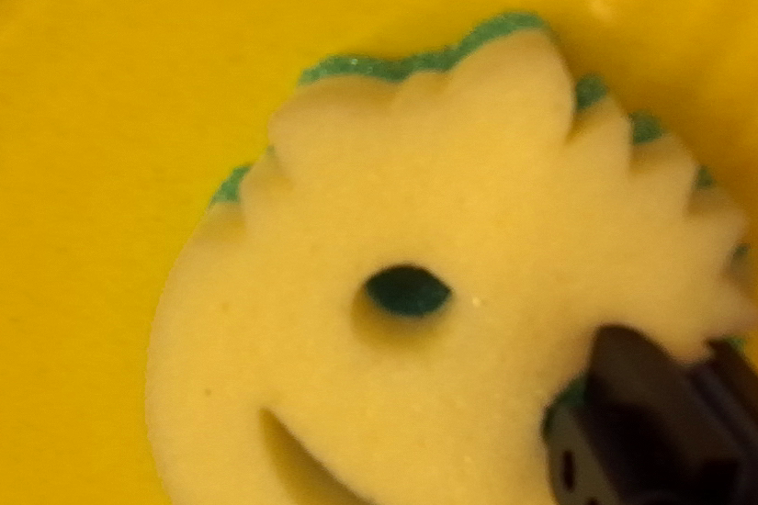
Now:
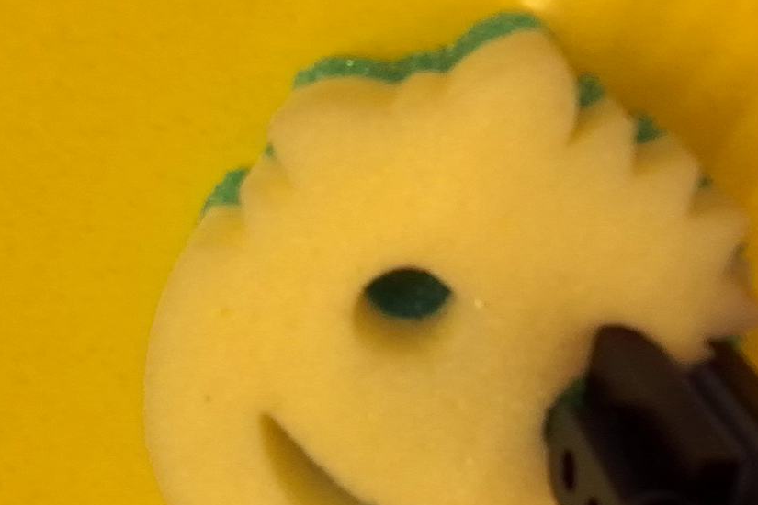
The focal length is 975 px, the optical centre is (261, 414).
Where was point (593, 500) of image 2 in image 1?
on the gripper
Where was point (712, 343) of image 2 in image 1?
on the gripper
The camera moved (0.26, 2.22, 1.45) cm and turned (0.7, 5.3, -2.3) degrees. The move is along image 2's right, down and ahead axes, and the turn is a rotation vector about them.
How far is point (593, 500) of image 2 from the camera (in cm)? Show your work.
Match in image 1: it moves with the camera, so can't triangulate
Depth by eye ≈ 13.2 cm
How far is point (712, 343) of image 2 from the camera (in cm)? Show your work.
Match in image 1: it moves with the camera, so can't triangulate
Depth by eye ≈ 14.3 cm
